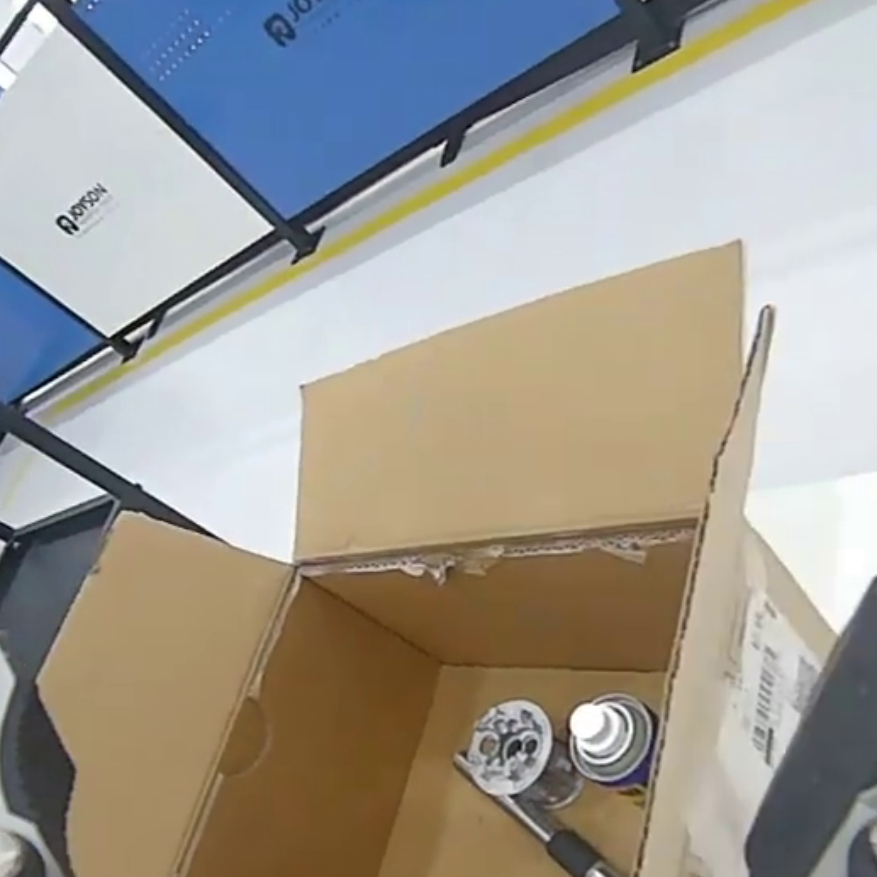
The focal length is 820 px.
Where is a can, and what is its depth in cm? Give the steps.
Position in the image: (611, 733)
Edges: (613, 694), (613, 789)
Apparent size = 789 - 694 = 95 px
True size ≈ 4.3 cm
Depth = focal length × true size / apparent size = 820 × 4.3 / 95 = 37.1 cm
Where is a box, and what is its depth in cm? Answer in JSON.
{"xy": [521, 496], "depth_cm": 40.8}
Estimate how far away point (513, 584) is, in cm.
44.7
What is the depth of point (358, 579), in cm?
51.0
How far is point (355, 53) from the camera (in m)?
2.284
